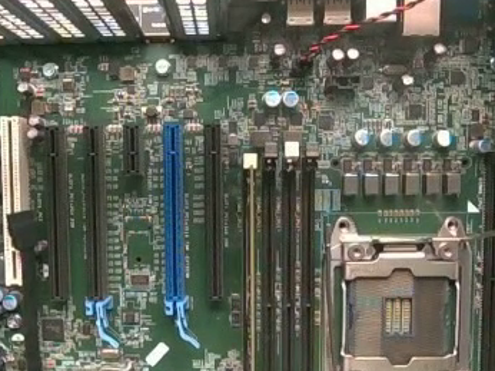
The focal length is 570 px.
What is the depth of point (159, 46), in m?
0.291
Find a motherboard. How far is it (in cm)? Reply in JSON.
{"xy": [261, 218], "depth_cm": 29.3}
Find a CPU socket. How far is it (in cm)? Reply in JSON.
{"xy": [398, 291], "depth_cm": 29.2}
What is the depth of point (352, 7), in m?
0.274
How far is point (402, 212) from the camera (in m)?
0.292
